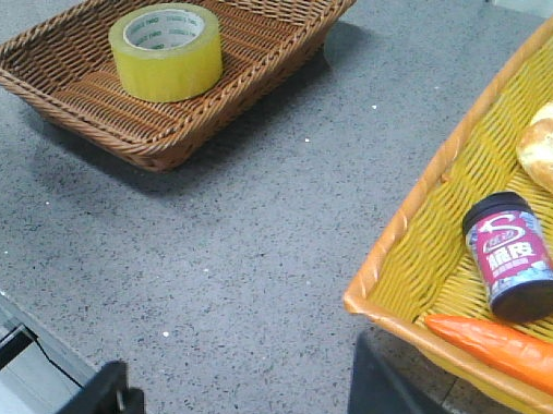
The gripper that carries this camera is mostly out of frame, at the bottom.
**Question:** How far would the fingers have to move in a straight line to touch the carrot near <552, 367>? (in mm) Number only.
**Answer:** 265

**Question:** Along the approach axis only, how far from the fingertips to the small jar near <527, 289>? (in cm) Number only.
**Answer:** 20.7

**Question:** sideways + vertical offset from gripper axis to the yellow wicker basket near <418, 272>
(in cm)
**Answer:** 12.1 right and 7.2 down

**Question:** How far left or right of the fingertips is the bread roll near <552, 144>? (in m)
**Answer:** 0.242 right

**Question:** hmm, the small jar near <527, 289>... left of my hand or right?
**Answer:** right

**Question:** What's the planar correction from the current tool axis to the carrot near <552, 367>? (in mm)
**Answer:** 178 right and 101 down

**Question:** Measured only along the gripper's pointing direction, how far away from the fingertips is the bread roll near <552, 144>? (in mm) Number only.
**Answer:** 324

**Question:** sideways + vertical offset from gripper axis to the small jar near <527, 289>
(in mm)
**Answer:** 177 right and 70 down

